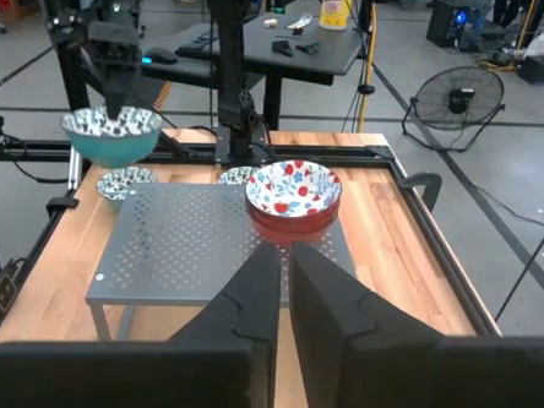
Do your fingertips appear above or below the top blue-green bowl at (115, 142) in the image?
below
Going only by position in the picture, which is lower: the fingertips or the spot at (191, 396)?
the spot at (191, 396)
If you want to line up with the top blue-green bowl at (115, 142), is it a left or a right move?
left
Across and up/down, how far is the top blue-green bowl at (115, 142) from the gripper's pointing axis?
left 16.3 centimeters and down 5.5 centimeters
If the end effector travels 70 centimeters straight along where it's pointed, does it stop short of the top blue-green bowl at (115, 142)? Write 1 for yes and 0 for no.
0
